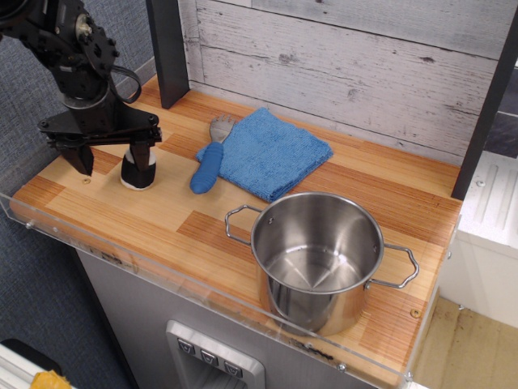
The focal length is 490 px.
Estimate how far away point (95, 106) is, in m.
0.387
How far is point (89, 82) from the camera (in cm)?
37.0
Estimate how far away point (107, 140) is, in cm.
44.7
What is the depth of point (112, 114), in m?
0.425
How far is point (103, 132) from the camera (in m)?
0.426
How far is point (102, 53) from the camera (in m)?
0.367
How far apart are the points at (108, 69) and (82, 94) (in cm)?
2.8
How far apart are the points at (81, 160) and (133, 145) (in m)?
0.058
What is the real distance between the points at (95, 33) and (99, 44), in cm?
1.0
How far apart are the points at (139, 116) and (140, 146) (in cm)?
2.7
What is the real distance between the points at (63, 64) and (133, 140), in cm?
10.2
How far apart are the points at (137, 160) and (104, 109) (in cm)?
7.0
